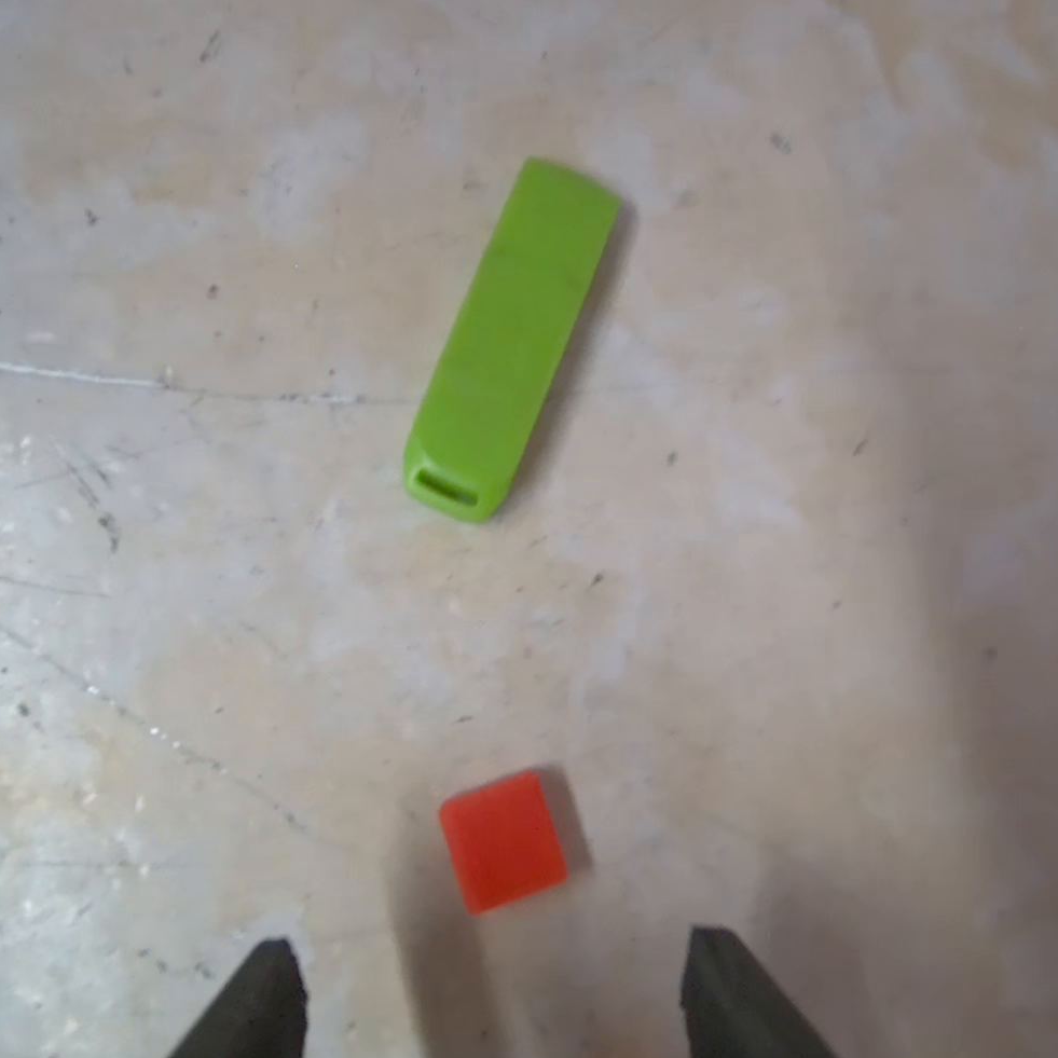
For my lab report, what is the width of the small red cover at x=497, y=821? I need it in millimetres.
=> About 17 millimetres, judging by the image.
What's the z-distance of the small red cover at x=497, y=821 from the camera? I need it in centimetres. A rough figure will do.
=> The camera is 12 centimetres from the small red cover at x=497, y=821.
